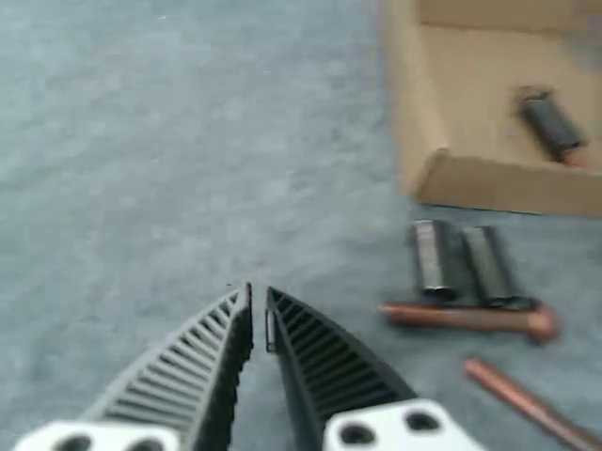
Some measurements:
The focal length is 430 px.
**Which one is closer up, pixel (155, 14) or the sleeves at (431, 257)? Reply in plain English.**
Comparing how far pixel (155, 14) and the sleeves at (431, 257) are from the camera, the nearer is the sleeves at (431, 257).

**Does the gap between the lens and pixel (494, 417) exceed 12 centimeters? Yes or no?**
Yes.

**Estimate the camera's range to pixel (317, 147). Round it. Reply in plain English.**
The depth at pixel (317, 147) is 22 centimeters.

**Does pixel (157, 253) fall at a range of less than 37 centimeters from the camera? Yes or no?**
Yes.

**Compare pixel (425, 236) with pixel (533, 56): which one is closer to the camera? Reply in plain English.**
For pixel (425, 236) versus pixel (533, 56), closer to the camera is pixel (425, 236).

